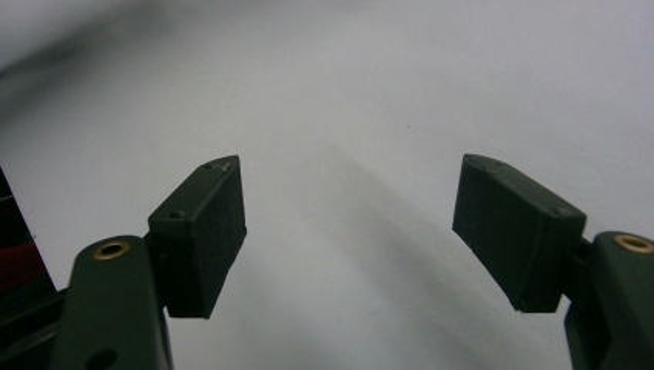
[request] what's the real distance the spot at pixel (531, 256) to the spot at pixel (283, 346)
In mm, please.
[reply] 105 millimeters
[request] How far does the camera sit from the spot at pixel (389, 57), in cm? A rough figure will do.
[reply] 20 centimeters
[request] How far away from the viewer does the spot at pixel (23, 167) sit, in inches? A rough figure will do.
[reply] 9 inches
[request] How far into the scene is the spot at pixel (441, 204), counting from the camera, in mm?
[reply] 151 millimeters
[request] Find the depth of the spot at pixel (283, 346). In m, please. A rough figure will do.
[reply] 0.14 meters
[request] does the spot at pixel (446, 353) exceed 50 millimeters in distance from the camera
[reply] Yes
